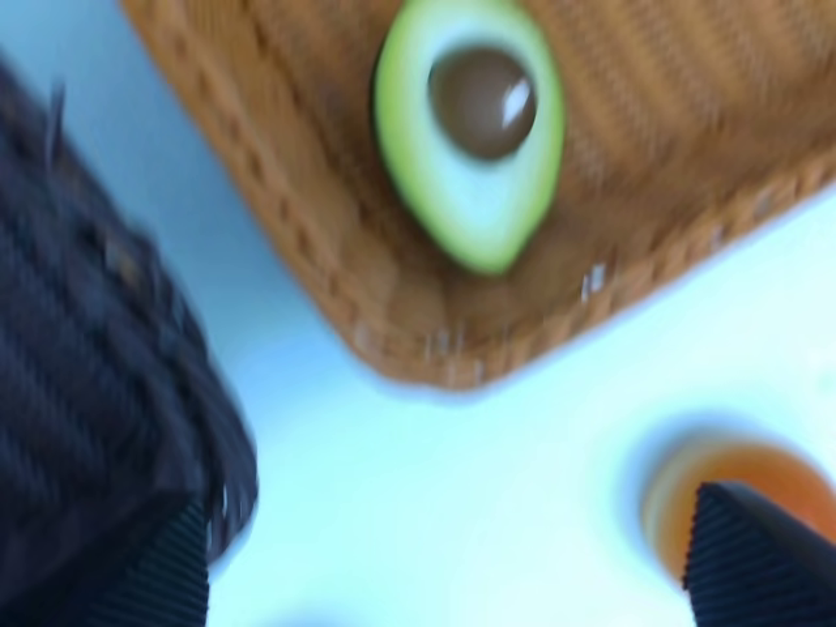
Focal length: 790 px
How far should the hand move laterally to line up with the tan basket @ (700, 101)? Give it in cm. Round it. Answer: I'd say 9 cm to the right.
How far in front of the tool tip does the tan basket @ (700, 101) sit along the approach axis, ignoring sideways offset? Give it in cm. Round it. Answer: 18 cm.
